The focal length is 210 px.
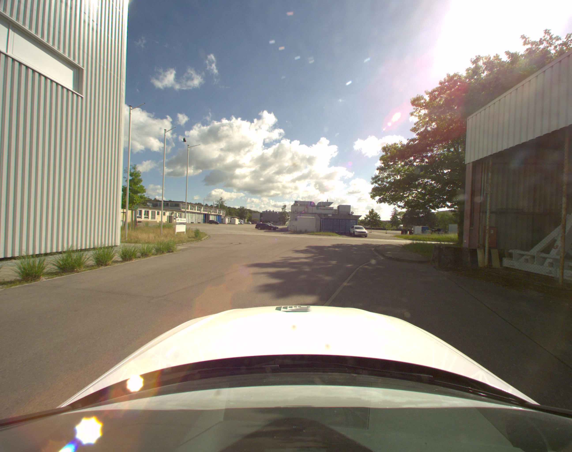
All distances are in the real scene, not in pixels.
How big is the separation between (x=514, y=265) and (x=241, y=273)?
892cm

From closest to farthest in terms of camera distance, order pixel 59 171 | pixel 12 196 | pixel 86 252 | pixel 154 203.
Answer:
1. pixel 86 252
2. pixel 12 196
3. pixel 59 171
4. pixel 154 203

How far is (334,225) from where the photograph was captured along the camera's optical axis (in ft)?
121

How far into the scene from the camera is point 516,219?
805 centimetres

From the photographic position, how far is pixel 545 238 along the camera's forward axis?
6.63m

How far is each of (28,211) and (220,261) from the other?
18.7 feet

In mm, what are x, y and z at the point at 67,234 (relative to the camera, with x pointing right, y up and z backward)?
(-7729, -315, -7425)

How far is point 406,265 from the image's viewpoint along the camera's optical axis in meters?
8.14

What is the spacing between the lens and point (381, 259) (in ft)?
30.8

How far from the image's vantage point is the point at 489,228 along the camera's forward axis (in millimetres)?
7935

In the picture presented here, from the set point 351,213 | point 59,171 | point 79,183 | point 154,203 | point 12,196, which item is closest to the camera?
point 12,196

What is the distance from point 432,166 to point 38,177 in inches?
719

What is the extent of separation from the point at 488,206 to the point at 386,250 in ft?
15.6

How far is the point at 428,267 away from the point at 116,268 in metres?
10.1

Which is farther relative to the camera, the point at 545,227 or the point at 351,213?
the point at 351,213

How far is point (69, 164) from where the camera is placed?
24.3ft

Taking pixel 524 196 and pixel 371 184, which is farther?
pixel 371 184

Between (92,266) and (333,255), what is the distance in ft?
28.6

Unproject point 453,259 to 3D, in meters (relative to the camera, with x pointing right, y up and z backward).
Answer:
(5.91, -1.23, -7.73)

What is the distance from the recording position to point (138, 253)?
24.7ft

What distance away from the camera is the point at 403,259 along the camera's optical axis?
8.96 meters

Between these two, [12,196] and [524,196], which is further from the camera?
[524,196]

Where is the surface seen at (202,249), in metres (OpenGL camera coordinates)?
(-4.36, -1.19, -10.66)
